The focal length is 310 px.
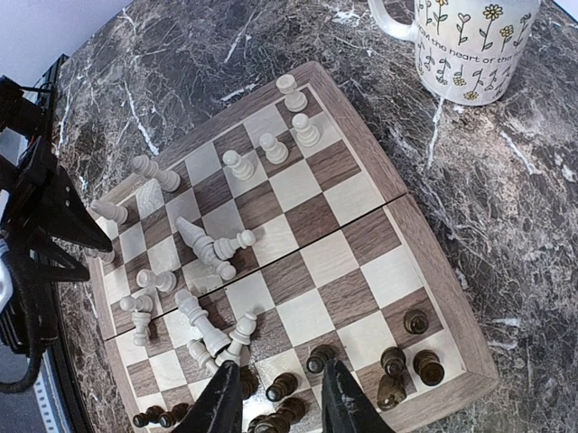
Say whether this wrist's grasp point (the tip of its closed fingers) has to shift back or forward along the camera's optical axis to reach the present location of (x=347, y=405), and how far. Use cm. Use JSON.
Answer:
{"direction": "back", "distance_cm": 2.7}

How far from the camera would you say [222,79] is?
0.306 m

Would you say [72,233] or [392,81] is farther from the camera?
[392,81]

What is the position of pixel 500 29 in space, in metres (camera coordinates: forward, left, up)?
(0.126, -0.129, 0.110)

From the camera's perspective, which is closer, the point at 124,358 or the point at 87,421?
the point at 124,358

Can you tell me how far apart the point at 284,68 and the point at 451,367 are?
0.290 metres

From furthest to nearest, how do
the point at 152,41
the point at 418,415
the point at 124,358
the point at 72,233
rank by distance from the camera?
the point at 152,41 > the point at 124,358 > the point at 72,233 > the point at 418,415

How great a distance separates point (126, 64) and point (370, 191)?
1.338ft

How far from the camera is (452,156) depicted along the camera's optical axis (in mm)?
210

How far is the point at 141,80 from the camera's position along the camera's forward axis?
0.360m

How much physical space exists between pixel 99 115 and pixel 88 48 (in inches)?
9.55

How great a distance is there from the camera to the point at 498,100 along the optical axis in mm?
205

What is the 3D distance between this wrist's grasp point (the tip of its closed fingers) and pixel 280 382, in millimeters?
93

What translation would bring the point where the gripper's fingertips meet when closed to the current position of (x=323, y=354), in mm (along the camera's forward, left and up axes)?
(78, -25, -30)

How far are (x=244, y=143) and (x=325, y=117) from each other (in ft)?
0.223

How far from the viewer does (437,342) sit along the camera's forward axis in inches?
6.38

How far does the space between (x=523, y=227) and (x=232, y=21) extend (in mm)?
380

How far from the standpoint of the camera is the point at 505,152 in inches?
7.69

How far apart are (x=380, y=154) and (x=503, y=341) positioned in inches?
6.32

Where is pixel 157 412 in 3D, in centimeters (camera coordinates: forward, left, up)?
(20.2, 9.9, -15.7)

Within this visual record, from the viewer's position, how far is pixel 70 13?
1.465ft

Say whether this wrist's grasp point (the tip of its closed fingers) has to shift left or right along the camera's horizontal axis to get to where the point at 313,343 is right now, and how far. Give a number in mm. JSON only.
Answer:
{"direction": "right", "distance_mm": 21}

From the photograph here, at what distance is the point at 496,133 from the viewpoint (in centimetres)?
20.1

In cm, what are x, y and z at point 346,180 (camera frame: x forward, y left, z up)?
(20.7, -4.5, 2.5)

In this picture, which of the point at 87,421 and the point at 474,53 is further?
the point at 87,421

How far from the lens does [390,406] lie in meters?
0.130

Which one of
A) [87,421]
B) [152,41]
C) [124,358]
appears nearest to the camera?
[124,358]
